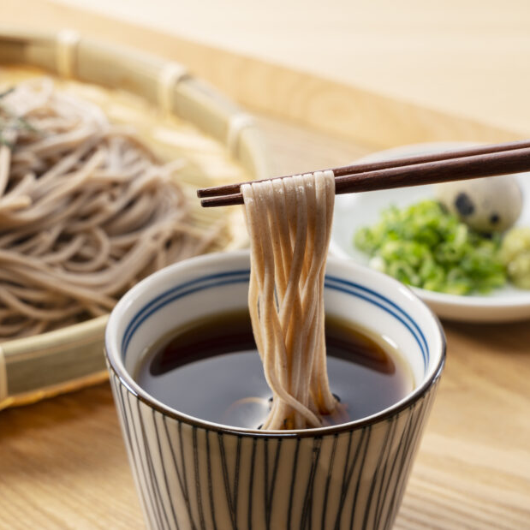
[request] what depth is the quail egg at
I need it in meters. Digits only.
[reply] 0.410
